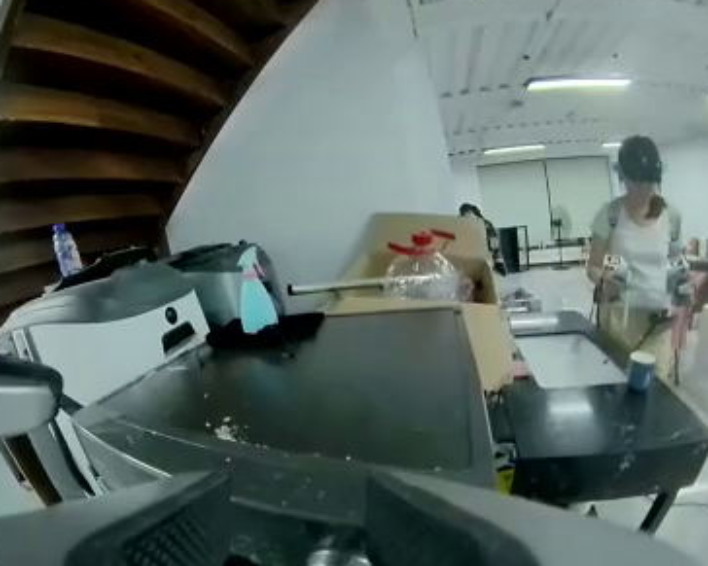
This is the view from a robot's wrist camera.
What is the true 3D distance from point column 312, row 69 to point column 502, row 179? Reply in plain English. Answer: My estimate is 548.4 centimeters.
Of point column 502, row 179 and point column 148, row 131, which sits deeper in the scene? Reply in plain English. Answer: point column 502, row 179
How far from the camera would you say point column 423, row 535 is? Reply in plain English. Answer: It's 6.4 centimeters away.
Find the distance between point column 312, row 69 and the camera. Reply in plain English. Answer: About 142.0 centimeters from the camera.
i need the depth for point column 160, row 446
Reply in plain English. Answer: It's about 24.9 centimeters away.
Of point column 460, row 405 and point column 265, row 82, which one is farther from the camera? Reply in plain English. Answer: Point column 265, row 82 is the more distant one.
